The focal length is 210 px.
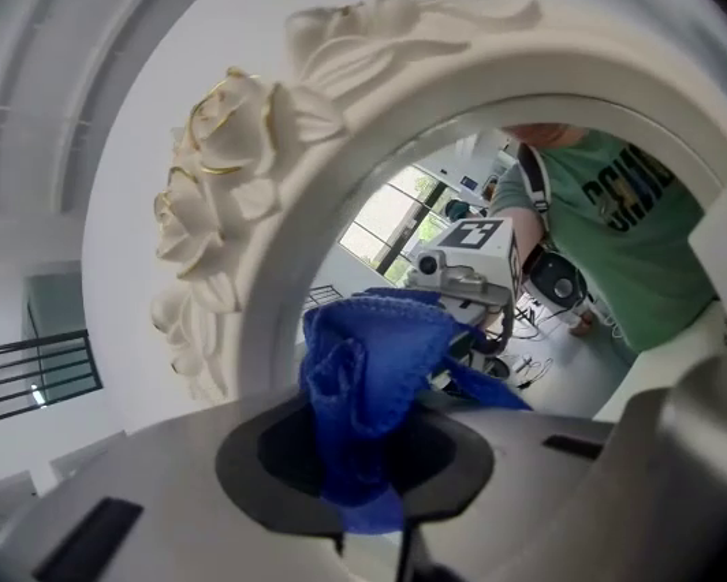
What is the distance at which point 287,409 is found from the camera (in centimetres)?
7.1

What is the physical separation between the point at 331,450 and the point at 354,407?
23mm

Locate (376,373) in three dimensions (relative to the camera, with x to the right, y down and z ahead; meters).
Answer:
(0.006, 0.034, 0.081)

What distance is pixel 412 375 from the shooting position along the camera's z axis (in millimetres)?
79

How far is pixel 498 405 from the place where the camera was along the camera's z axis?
72mm

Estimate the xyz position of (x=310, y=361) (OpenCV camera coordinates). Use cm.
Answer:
(-2.4, 3.3, 9.1)

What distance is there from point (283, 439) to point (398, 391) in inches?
1.84

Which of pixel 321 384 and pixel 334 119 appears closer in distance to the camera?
pixel 334 119

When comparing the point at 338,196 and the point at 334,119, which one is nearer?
the point at 334,119

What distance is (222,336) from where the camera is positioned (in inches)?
3.55

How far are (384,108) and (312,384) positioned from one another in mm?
110

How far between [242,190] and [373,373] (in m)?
0.09

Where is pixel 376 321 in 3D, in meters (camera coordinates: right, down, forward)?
(0.006, 0.014, 0.090)

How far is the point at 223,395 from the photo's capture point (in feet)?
0.33

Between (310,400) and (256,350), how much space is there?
0.154 feet

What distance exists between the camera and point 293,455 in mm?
67

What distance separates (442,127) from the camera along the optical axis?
0.237 feet

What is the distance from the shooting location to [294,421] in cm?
6.8

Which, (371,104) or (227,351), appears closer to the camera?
(371,104)

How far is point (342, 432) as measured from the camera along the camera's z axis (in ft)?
0.24

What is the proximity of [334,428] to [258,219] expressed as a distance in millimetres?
89
